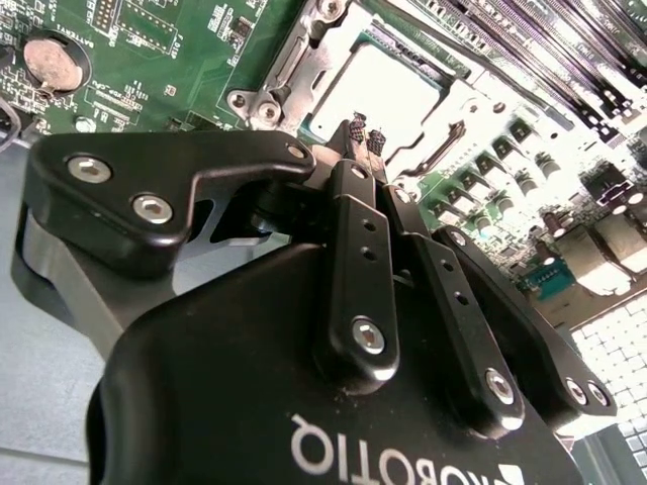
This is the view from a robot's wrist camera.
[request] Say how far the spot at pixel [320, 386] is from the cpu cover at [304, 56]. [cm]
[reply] 12.3 cm
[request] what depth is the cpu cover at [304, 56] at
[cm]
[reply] 14.7 cm
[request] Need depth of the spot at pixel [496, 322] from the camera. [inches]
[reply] 4.2 in
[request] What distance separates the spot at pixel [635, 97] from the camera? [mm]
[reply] 153 mm
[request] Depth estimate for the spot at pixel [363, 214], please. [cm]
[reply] 10.1 cm
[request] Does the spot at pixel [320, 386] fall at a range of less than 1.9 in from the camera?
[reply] No
